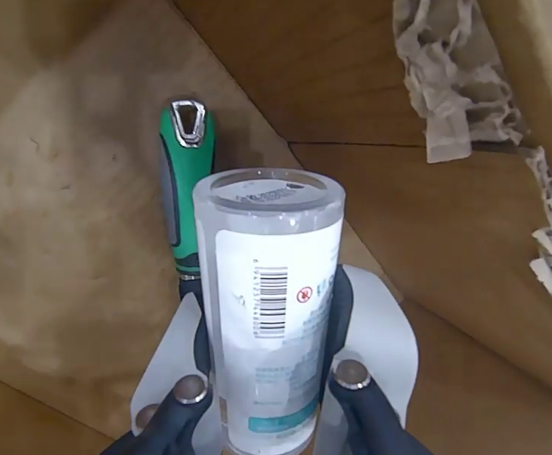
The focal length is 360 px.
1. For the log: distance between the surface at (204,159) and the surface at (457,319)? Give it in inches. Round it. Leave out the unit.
7
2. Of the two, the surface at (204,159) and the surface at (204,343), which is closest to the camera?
surface at (204,343)
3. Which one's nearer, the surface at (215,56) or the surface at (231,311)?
surface at (231,311)
